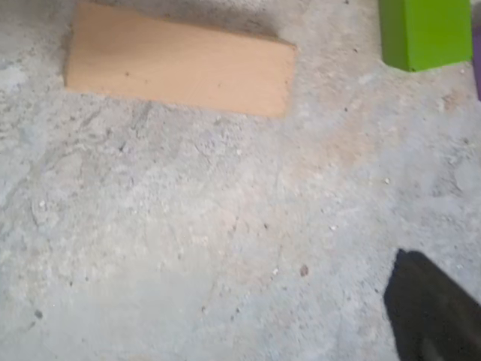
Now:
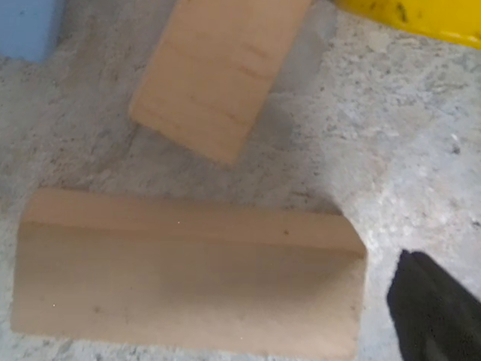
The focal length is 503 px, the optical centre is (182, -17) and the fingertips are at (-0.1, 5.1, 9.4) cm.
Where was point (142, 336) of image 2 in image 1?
[154, 94]
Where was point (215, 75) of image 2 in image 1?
out of view
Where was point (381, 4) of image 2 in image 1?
out of view
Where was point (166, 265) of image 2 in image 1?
[176, 43]
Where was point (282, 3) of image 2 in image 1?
out of view
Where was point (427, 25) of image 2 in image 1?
out of view
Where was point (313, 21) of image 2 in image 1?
out of view
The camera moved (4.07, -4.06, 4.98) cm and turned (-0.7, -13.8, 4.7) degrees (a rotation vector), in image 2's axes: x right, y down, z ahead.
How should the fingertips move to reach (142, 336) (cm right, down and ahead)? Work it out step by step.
Match in image 1: (154, 94)
Lens distortion: small
Without the rotation = (154, 94) rotated by (0.7, 13.8, -4.7) degrees = (285, 86)
Shift in y = 86 - 336 = -250 px
Pixels from centre = 86 - (-17) = 103 px
Depth = (focal length * move down - pixels from centre * move ahead) / shift = (503 * (-4.06) - 103 * 4.98) / (-250) = (-2042.18 - 512.94) / (-250) = -2555.12 / (-250) = 10.2 cm
Right of the camera: about -0.8 cm
Down from the camera: about 6.7 cm
From the fingertips = (right, down, depth) - fingertips = (-0.8, 6.7, 10.2) - (-0.1, 5.1, 9.4) = (-0.7, 1.6, 0.8) cm
Is that point where the fingertips would close? maybe
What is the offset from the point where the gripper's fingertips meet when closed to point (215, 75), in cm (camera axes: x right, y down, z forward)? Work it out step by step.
Match in image 1: out of view, so can't triangulate
Estimated depth: about 10.5 cm
Right of the camera = (x - centre x) * depth / focal length = (215 - 182) * 10.5 / 503 = 0.7 cm
Down from the camera = (y - centre y) * depth / focal length = (75 - (-17)) * 10.5 / 503 = 1.9 cm
From the fingertips = (right, down, depth) - fingertips = (0.7, 1.9, 10.5) - (-0.1, 5.1, 9.4) = (0.8, -3.2, 1.1) cm
Is that point where the fingertips would close? no
